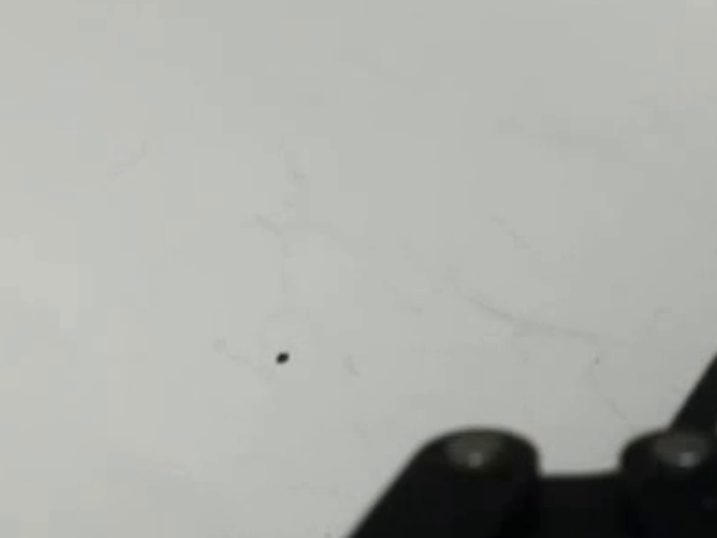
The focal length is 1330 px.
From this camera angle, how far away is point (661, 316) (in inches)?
11.77

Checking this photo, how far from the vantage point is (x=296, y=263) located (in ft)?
1.060

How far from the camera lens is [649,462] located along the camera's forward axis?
0.119 m

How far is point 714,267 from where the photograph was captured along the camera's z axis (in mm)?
296

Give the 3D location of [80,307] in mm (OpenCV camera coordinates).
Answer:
(-63, 9, 337)

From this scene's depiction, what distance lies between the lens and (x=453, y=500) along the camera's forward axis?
0.117m

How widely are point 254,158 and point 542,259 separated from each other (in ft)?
0.239

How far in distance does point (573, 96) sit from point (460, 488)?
0.201 metres

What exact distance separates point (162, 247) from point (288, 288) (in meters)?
0.032

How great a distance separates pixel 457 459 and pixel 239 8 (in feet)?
0.731

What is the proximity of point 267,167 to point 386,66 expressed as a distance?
0.037 meters

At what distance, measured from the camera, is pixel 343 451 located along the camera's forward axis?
1.043 ft

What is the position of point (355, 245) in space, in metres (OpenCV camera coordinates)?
(0.000, -0.006, 0.319)

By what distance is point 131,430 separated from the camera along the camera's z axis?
33.2 centimetres

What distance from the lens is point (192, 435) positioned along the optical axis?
32.8 centimetres

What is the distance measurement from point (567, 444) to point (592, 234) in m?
0.049

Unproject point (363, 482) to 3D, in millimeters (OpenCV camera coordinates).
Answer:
(2, 49, 316)

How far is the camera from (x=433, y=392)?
313mm
